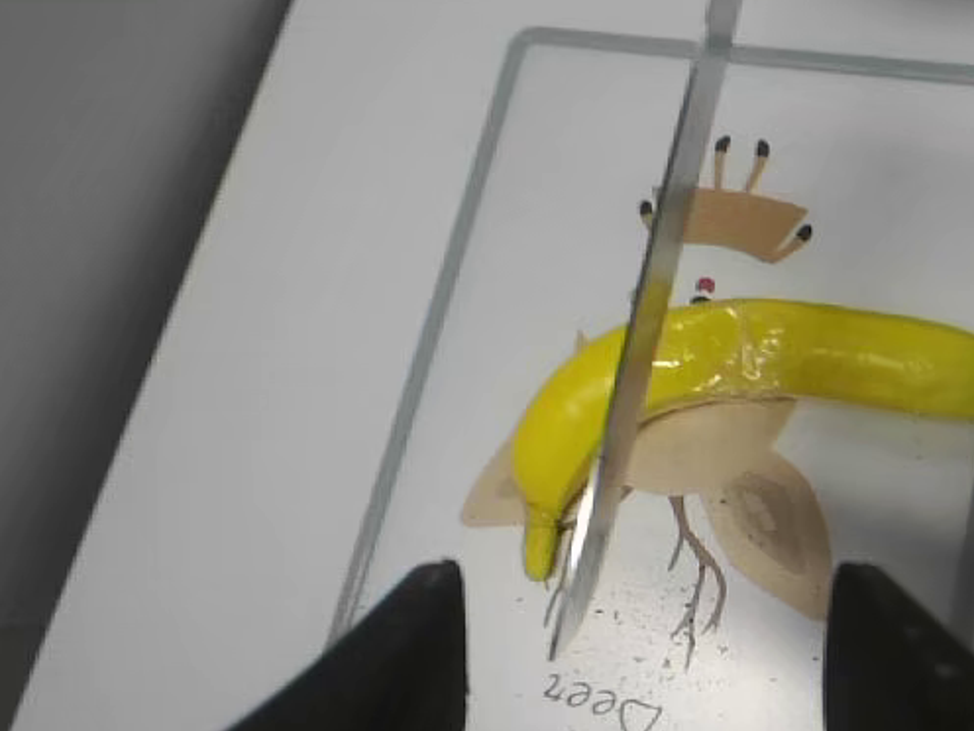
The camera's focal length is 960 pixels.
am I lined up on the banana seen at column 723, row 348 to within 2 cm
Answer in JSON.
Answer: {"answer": false}
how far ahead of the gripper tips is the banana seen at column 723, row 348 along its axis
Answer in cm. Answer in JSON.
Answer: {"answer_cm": 20}
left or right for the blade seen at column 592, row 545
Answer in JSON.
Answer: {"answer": "left"}
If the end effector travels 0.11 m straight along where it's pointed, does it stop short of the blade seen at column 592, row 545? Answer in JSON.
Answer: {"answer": true}
